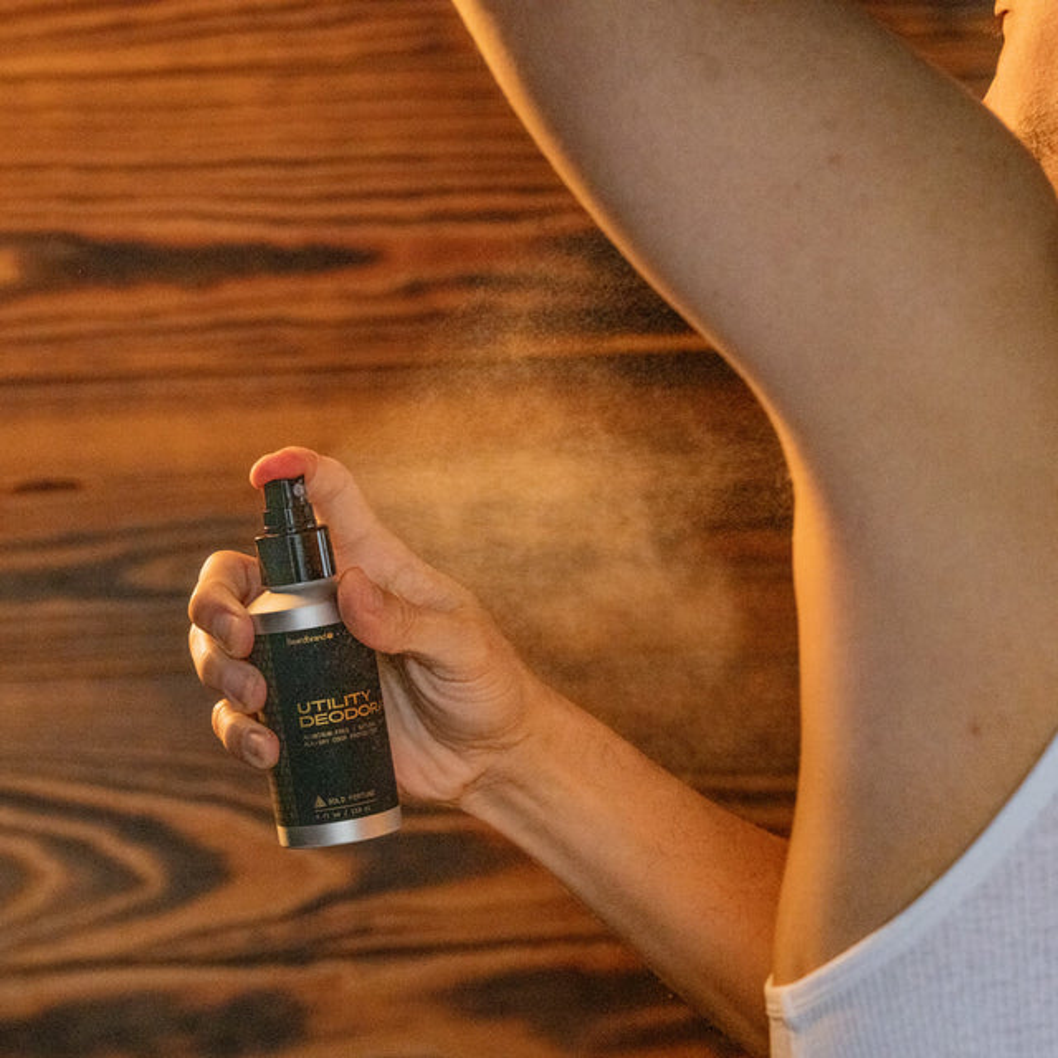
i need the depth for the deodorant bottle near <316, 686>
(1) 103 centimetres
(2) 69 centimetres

(2) 69 centimetres

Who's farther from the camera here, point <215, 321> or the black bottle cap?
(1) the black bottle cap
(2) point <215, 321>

(2) point <215, 321>

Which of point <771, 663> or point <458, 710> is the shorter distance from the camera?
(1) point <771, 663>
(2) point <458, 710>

(2) point <458, 710>

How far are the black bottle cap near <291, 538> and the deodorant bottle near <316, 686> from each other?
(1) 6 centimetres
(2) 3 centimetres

(1) 6 centimetres

